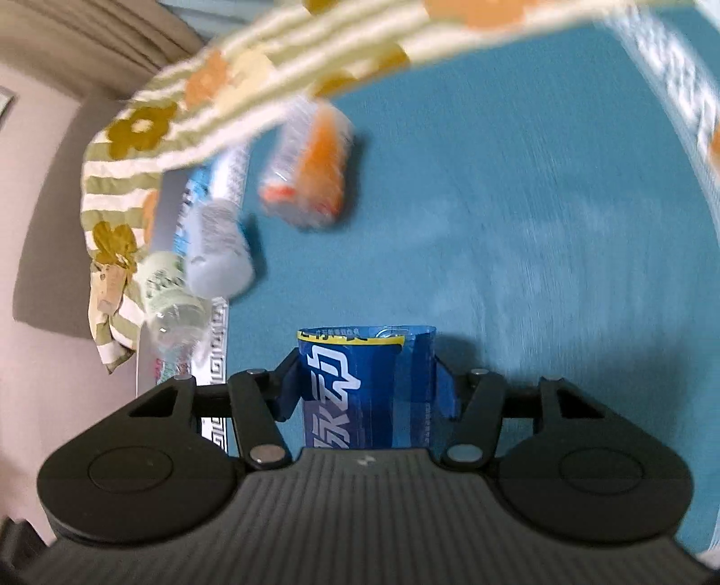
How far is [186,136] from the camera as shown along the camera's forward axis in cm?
89.8

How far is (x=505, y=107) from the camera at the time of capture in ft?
0.68

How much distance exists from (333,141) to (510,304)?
165mm

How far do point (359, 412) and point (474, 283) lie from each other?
0.385 ft

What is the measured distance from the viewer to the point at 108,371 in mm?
896

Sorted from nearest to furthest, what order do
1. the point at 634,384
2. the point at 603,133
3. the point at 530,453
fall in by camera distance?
1. the point at 530,453
2. the point at 634,384
3. the point at 603,133

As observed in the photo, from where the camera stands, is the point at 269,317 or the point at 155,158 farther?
the point at 155,158

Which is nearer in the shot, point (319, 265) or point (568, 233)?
point (568, 233)

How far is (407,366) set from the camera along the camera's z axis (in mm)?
111

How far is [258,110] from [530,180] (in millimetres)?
717

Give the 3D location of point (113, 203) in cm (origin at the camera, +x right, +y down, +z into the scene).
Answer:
(-85.0, -24.5, 88.6)

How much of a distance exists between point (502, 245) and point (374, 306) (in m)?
0.09

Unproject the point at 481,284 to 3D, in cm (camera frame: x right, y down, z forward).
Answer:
(7.0, 0.5, 19.2)

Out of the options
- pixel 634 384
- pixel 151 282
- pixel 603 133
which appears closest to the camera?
pixel 634 384

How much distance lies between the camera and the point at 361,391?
108 millimetres

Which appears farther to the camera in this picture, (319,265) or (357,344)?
(319,265)

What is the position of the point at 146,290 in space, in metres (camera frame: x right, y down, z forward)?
(-0.220, 0.014, 0.289)

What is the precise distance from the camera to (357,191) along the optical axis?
25.6 cm

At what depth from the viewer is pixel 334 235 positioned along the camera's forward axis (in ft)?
0.84

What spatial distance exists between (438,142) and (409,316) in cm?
12.7

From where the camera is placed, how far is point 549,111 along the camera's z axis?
188 mm

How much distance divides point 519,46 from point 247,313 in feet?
1.10

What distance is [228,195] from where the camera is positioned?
0.35 m
